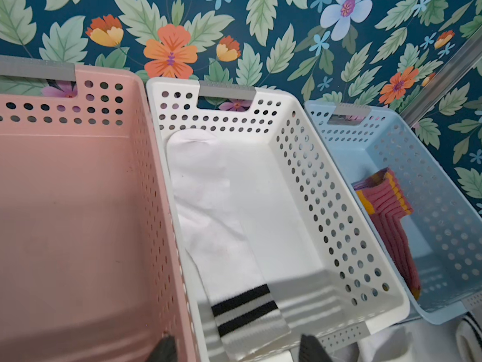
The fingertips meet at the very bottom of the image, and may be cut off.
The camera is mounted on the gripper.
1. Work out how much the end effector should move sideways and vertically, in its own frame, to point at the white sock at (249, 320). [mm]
right by 6 mm, down by 149 mm
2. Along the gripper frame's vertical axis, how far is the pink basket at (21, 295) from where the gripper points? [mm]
down by 87 mm
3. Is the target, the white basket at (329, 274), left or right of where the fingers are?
right
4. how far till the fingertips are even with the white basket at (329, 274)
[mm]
approx. 206 mm
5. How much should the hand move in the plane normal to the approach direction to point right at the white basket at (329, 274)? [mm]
right by 109 mm, down by 157 mm
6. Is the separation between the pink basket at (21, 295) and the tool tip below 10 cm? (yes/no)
no
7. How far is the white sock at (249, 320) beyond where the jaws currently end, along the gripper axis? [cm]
approx. 13.4 cm
